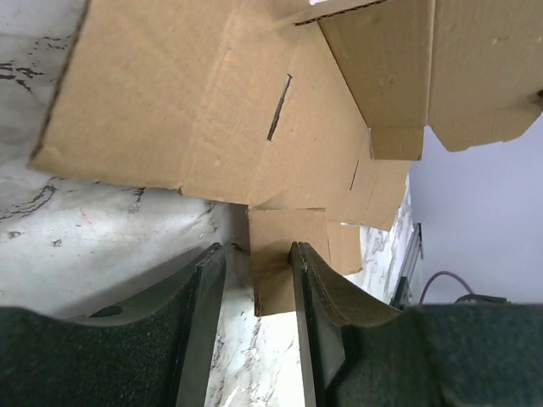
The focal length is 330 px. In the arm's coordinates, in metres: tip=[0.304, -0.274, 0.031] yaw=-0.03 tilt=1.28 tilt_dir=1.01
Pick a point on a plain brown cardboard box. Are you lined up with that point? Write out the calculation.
Plain brown cardboard box: pixel (172, 86)
Going straight down, the gripper lands at: (258, 249)
Error right in the image ~ -0.063 m
Error up in the image ~ 0.047 m
Image right, in the arm's axes = (cos(yaw), sin(yaw)) = (cos(-0.03), sin(-0.03)) = (1.000, -0.030)
Image up, in the arm's axes = (-sin(yaw), cos(yaw)) = (0.030, 1.000)
Move = error right * image right + error up * image up = -0.063 * (1.000, -0.030) + 0.047 * (0.030, 1.000) = (-0.062, 0.049) m
Target = tip + move = (0.304, -0.274) + (-0.062, 0.049) = (0.242, -0.225) m
Distance to move = sqrt((-0.062)**2 + 0.049**2) = 0.079 m
Lined up (within 0.02 m)? 0.079 >= 0.02, so no
